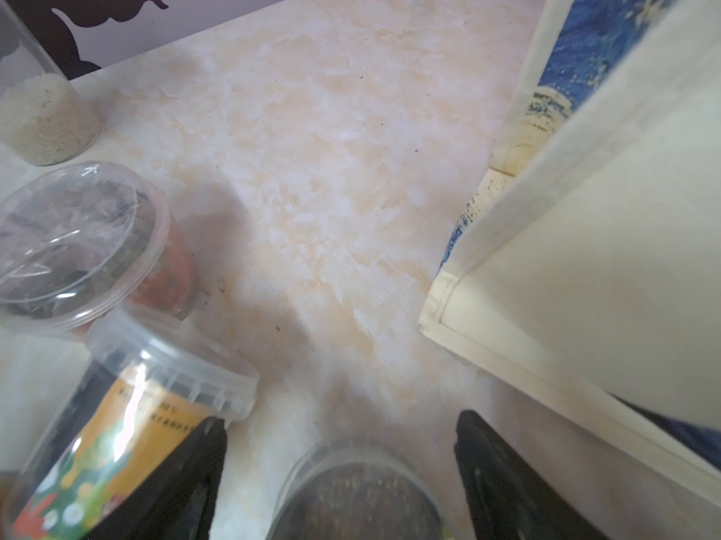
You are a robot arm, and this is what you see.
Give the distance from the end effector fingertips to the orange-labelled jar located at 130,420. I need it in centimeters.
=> around 7.0 centimeters
